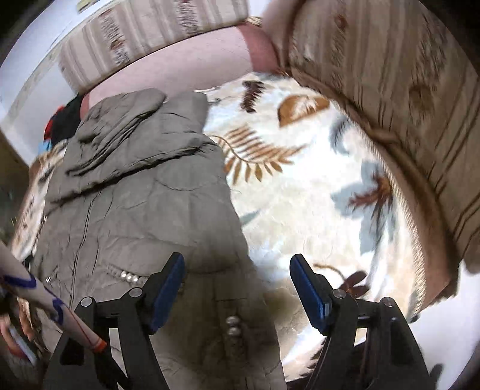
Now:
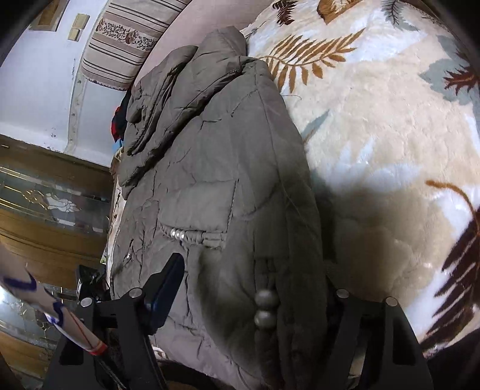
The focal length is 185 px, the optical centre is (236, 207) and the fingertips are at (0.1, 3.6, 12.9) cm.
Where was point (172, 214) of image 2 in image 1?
[124, 258]
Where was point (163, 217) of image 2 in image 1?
[111, 257]
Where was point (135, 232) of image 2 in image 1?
[63, 259]
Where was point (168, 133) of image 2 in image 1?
[115, 174]
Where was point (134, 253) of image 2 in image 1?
[61, 280]
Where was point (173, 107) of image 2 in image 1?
[131, 154]
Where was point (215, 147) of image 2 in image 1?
[172, 214]
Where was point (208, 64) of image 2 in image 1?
[175, 129]
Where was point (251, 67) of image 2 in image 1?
[211, 151]
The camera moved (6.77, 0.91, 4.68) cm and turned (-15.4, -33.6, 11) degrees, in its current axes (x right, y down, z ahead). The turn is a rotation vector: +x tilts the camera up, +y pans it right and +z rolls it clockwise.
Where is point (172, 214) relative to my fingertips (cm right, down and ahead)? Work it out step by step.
Match in image 1: (124, 258)
Lens distortion: too large to triangulate
Depth ≈ 17.8 cm
Right of the camera ≈ -6.5 cm
Down from the camera ≈ 0.8 cm
From the fingertips = (right, down, depth) − fingertips = (-6.5, 0.8, 17.8) − (0.1, 3.6, 12.9) = (-6.6, -2.8, 4.9) cm
Would the fingertips close on that exact spot? no
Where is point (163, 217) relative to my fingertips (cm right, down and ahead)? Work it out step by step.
Match in image 1: (111, 257)
Lens distortion: too large to triangulate
Depth ≈ 19.4 cm
Right of the camera ≈ -8.2 cm
Down from the camera ≈ 1.1 cm
From the fingertips = (right, down, depth) − fingertips = (-8.2, 1.1, 19.4) − (0.1, 3.6, 12.9) = (-8.3, -2.5, 6.5) cm
Would the fingertips close on that exact spot? no
